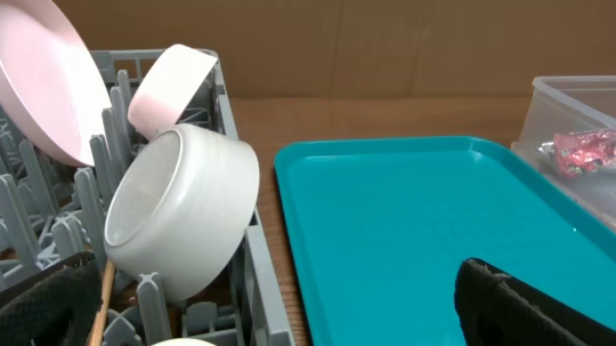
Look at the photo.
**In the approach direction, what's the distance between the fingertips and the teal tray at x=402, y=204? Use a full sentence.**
The forward distance from the fingertips along the tool axis to the teal tray at x=402, y=204 is 248 millimetres.

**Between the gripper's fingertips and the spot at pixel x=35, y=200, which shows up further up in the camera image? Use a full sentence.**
In the camera image, the spot at pixel x=35, y=200 appears further up.

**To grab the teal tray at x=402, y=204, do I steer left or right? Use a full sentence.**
In this image, the teal tray at x=402, y=204 sits on the gripper's right.

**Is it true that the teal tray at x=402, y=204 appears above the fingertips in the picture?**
Yes.

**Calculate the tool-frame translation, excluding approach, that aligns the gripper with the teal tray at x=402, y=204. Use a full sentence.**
It's 127 millimetres to the right and 158 millimetres down in the gripper's frame.

